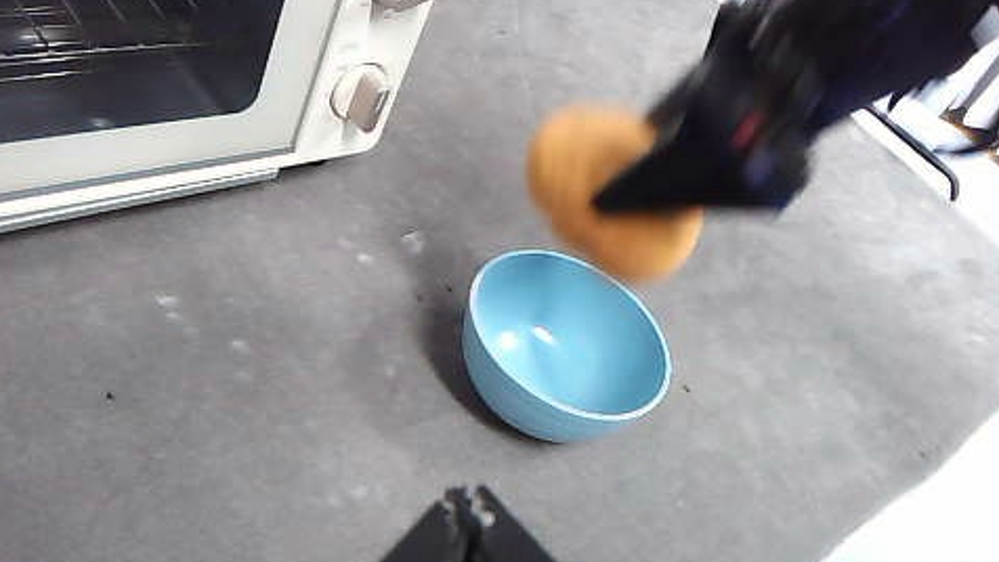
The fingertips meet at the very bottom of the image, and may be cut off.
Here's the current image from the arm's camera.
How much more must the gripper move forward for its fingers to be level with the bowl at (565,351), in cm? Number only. 42.2
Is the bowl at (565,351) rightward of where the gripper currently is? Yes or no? yes
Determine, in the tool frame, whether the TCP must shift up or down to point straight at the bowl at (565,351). down
